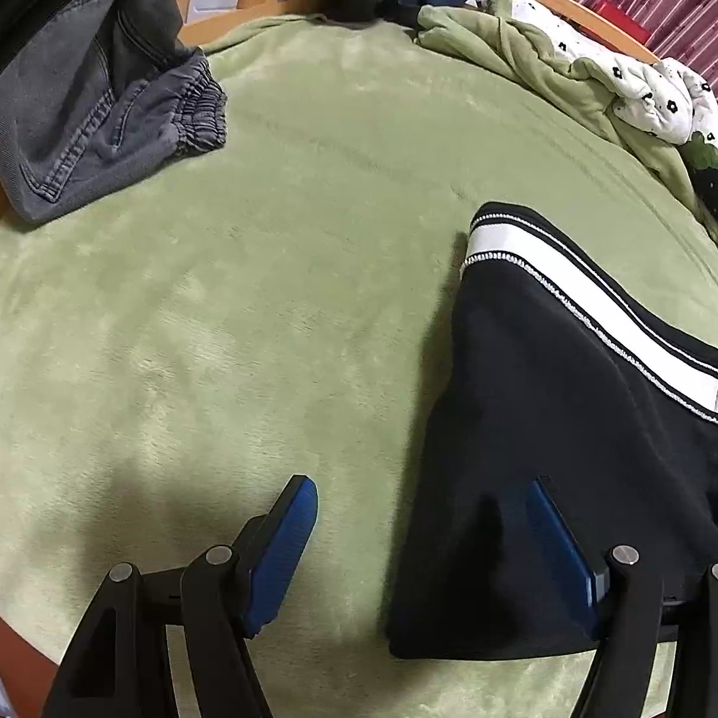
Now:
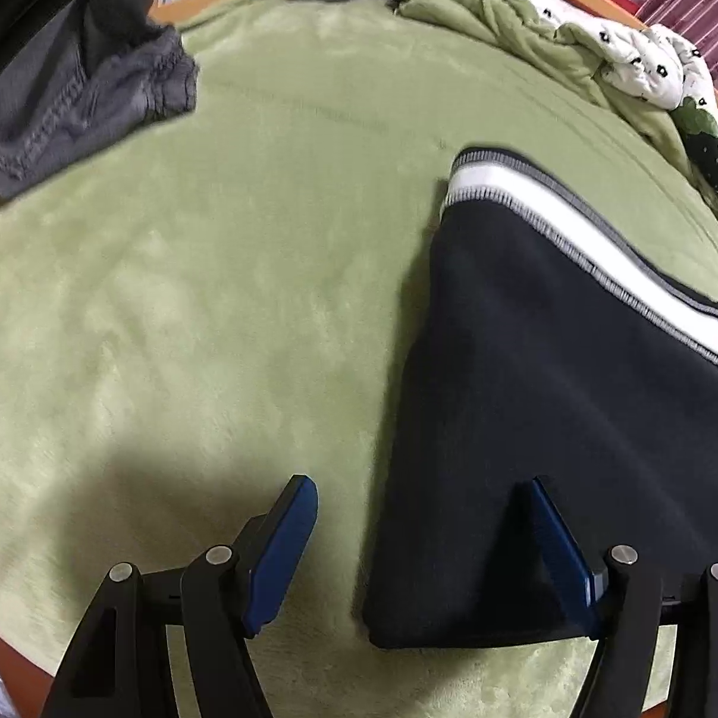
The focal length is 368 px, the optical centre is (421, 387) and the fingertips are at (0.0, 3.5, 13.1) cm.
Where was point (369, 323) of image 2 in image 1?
[396, 377]
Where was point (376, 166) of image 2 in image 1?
[400, 217]
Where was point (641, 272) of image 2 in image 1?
[641, 331]
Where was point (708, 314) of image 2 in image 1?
[704, 371]
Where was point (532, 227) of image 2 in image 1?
[543, 288]
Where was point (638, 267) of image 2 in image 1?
[638, 326]
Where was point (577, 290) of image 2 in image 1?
[582, 351]
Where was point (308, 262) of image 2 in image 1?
[339, 314]
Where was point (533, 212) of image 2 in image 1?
[544, 273]
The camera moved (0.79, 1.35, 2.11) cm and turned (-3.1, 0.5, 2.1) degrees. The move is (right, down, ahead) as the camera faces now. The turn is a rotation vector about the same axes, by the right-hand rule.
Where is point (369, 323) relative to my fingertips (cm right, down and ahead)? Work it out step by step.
Match in image 1: (396, 377)
Lens distortion: small
With the camera's turn undone = (396, 377) rotated by (3.1, -0.5, -2.1) degrees = (392, 358)
Disparity in y = 358 - 323 = 35 px
Pixels from centre = 358 - 387 = -29 px
Depth = (focal length * move down - pixels from centre * move ahead) / disparity = (368 * 1.35 - (-29) * 2.11) / 35 = (496.8 - (-61.19)) / 35 = 557.99 / 35 = 15.9 cm
Right of the camera = (x - centre x) * depth / focal length = (369 - 421) * 15.9 / 368 = -2.2 cm
Down from the camera = (y - centre y) * depth / focal length = (323 - 387) * 15.9 / 368 = -2.8 cm
From the fingertips = (right, down, depth) - fingertips = (-2.2, -2.8, 15.9) - (0.0, 3.5, 13.1) = (-2.2, -6.3, 2.8) cm
Is that point where the fingertips would close? no
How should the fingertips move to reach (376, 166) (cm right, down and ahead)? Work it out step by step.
Match in image 1: (400, 217)
Lens distortion: too large to triangulate
Depth by eye ~ 19.6 cm
Right of the camera ~ -2.8 cm
Down from the camera ~ -13.6 cm
From the fingertips = (right, down, depth) - fingertips = (-2.8, -13.6, 19.6) - (0.0, 3.5, 13.1) = (-2.8, -17.1, 6.5) cm
Is that point where the fingertips would close? no
